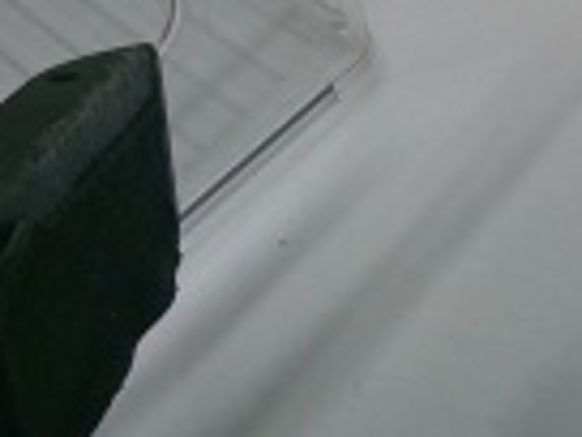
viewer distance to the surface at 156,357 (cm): 16.0
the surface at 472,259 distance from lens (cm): 15.1
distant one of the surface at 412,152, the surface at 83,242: surface at 412,152
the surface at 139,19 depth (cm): 21.0
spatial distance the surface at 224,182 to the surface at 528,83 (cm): 5.9
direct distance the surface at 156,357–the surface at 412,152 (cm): 5.6
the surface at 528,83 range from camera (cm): 16.8
